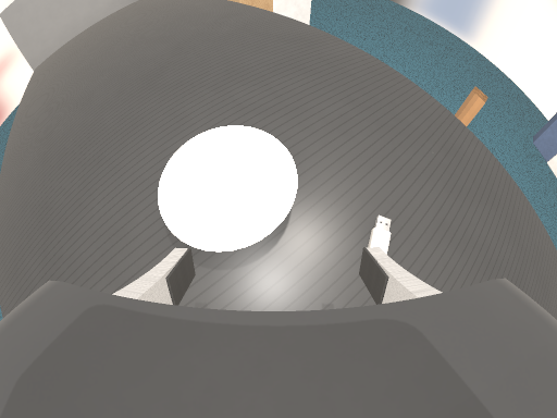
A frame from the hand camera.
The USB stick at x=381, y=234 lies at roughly one hundred sixty-six millimetres from the camera.
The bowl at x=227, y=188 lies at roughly one hundred eighty-eight millimetres from the camera.
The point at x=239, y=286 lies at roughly one hundred sixty-one millimetres from the camera.
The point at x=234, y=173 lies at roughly one hundred ninety-four millimetres from the camera.
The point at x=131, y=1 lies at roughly five hundred eighty-nine millimetres from the camera.
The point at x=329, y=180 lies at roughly one hundred ninety-six millimetres from the camera.
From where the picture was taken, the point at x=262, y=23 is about three hundred thirty-eight millimetres away.
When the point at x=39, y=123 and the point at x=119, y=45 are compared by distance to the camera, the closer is the point at x=39, y=123.
